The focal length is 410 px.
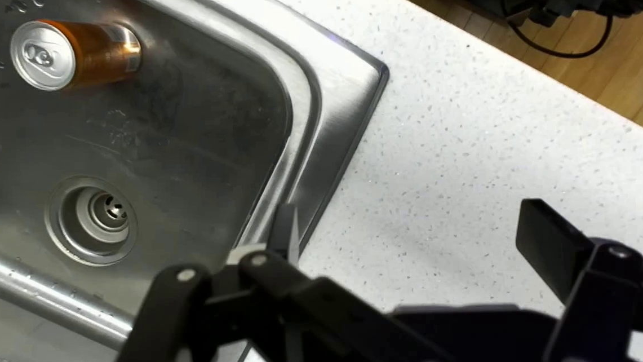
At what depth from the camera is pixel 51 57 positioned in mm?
334

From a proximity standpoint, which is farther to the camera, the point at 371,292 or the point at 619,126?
the point at 371,292

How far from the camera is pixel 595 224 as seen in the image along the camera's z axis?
30.9cm

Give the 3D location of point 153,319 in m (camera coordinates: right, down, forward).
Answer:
(-0.037, 0.031, 0.092)

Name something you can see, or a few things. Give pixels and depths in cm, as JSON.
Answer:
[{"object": "whole can", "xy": [102, 54], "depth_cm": 36.2}]

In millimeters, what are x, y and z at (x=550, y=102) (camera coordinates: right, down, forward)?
(161, -55, 284)

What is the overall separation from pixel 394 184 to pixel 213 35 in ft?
0.57

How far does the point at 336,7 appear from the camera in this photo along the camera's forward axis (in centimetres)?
27.8

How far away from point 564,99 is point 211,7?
0.26 m

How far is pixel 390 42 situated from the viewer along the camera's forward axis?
0.28 metres

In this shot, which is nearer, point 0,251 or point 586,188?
point 586,188

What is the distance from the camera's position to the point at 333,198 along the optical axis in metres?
0.32

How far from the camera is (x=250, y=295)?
10.9cm

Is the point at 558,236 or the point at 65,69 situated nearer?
the point at 558,236

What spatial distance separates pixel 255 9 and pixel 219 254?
30.0 cm

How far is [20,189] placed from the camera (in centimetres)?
50.0

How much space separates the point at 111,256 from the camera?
1.723ft

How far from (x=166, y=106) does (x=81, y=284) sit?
259 millimetres
